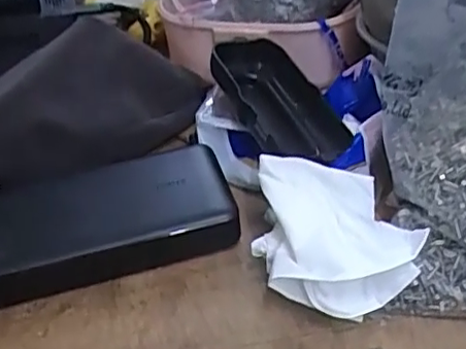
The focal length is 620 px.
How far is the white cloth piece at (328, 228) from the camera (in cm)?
30.9
